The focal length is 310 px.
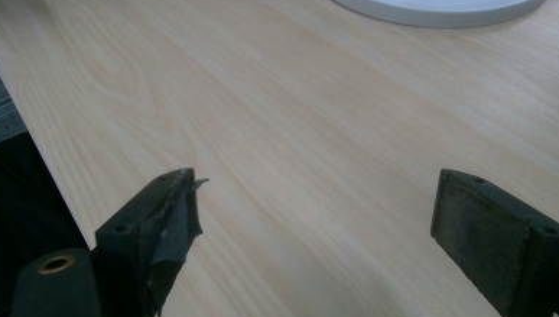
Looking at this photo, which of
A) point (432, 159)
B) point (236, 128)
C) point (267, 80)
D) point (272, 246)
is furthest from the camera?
point (267, 80)

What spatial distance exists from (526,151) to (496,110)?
0.097ft

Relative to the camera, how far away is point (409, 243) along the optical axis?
136mm

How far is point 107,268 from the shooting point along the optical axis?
0.06m

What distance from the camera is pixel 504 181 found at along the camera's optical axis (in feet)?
0.49

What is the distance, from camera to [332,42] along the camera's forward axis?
221 mm

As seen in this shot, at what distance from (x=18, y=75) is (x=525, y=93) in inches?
13.00

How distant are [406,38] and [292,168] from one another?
0.13m

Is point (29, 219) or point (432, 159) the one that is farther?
point (29, 219)

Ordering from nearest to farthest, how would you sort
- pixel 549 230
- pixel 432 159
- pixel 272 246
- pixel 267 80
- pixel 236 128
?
1. pixel 549 230
2. pixel 272 246
3. pixel 432 159
4. pixel 236 128
5. pixel 267 80

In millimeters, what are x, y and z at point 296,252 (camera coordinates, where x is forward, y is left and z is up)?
(138, -8, -42)

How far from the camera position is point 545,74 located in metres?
0.19

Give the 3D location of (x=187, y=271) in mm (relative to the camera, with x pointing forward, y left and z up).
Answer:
(136, 40, -49)

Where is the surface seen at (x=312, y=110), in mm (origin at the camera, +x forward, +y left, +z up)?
(186, -20, 28)

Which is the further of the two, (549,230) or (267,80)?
(267,80)

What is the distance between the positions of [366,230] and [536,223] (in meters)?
0.08

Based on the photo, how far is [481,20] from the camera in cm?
21.7

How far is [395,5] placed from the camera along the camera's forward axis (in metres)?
0.22

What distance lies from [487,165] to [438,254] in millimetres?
58

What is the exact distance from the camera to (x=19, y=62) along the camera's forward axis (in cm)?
22.9

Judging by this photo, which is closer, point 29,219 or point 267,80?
point 267,80

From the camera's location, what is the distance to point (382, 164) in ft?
0.53
